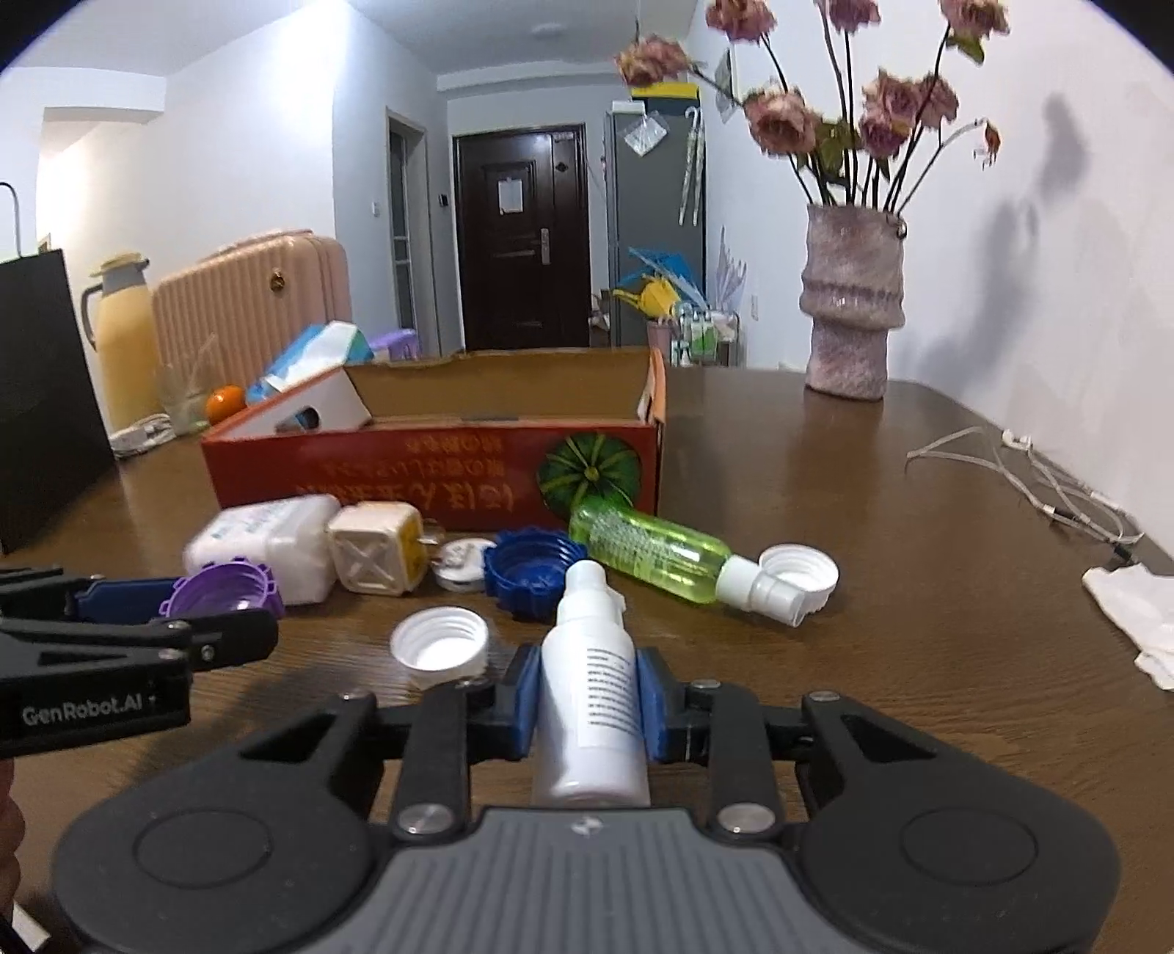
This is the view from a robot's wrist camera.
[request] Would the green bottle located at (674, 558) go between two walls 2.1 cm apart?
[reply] No.
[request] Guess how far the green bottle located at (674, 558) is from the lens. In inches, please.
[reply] About 10.2 in.
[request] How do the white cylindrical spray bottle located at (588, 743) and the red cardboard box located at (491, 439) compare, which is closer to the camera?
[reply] That would be the white cylindrical spray bottle.
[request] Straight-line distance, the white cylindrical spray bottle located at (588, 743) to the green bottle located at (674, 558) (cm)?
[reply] About 16.1 cm, straight-line.
